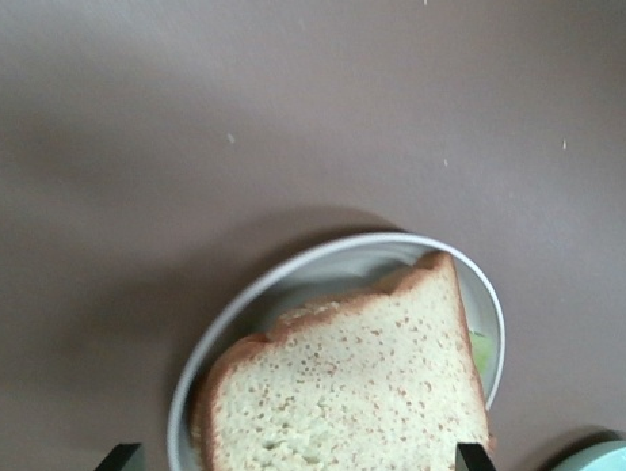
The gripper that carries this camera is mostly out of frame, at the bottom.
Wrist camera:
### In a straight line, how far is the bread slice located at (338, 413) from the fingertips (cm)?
10cm

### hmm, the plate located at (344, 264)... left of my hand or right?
right

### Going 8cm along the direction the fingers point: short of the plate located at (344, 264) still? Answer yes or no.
yes

